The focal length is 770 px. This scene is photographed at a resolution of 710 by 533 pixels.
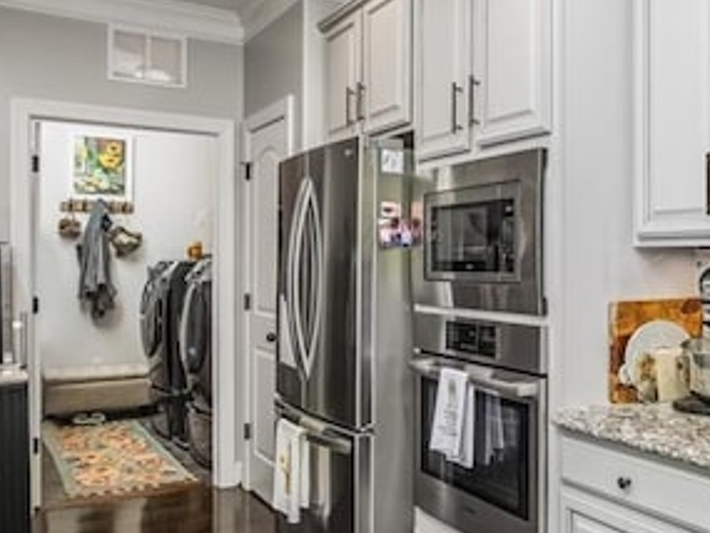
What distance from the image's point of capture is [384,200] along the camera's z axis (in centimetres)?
291

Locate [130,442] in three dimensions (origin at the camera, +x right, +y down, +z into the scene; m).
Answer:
(-1.56, 1.27, 5.95)

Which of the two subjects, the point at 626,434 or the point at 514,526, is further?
the point at 514,526

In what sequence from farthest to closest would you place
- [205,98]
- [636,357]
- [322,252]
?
[205,98], [322,252], [636,357]

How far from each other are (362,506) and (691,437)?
56.5 inches

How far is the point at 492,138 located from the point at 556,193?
1.27ft

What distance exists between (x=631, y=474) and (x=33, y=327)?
11.5 ft

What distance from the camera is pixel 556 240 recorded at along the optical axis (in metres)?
2.19

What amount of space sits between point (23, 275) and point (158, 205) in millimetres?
3113

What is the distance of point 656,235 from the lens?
2223 mm

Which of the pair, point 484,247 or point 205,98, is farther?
point 205,98

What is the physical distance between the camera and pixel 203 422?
211 inches

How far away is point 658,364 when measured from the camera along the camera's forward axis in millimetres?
2245

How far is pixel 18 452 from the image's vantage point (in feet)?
10.9

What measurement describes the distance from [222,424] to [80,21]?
2381mm

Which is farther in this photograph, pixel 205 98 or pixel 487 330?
pixel 205 98

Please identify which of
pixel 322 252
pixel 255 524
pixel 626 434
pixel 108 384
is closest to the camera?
pixel 626 434

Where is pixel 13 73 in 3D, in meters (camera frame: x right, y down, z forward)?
(-1.71, -1.00, 4.42)

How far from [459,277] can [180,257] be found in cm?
515

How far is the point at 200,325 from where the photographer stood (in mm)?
5472

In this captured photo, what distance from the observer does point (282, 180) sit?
3524 millimetres

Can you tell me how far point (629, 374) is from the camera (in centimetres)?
226

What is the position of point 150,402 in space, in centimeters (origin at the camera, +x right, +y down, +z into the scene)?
(-164, 114, 688)
